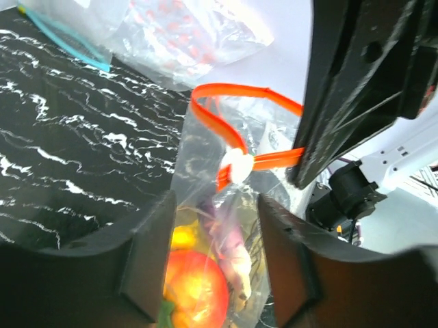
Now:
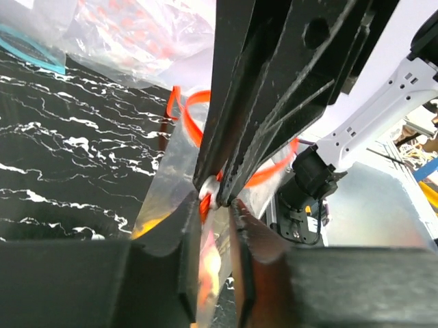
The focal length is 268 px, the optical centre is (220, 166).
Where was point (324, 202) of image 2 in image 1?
[357, 224]
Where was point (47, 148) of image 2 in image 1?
[87, 142]
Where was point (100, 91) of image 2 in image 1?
[140, 91]
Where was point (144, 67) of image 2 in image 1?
[184, 71]
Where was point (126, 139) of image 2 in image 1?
[162, 139]
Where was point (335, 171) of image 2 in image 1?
[377, 190]
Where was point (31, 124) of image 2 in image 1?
[75, 116]
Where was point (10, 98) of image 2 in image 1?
[58, 90]
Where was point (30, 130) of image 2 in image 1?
[73, 122]
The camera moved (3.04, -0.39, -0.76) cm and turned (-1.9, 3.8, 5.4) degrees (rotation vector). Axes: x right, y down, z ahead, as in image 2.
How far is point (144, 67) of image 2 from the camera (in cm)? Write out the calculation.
In image 1: (184, 71)
Lens distortion: small
Without the rotation = (184, 71) rotated by (1.9, -3.8, -5.4) degrees = (156, 64)
Disparity in x = 156 − 144 = 12 px
Pixels from centre = 156 − 220 = -64 px
Depth = (focal length × move right − pixels from centre × move ahead) / disparity = (268 × 3.04 − (-64) × (-0.76)) / 12 = (814.72 − 48.64) / 12 = 766.08 / 12 = 63.8 cm
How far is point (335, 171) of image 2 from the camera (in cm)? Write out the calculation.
In image 1: (377, 190)
Lens distortion: small
Without the rotation = (377, 190) rotated by (1.9, -3.8, -5.4) degrees = (355, 167)
Disparity in x = 355 − 335 = 20 px
Pixels from centre = 355 − 220 = 135 px
Depth = (focal length × move right − pixels from centre × move ahead) / disparity = (268 × 3.04 − 135 × (-0.76)) / 20 = (814.72 − (-102.6)) / 20 = 917.32 / 20 = 45.9 cm
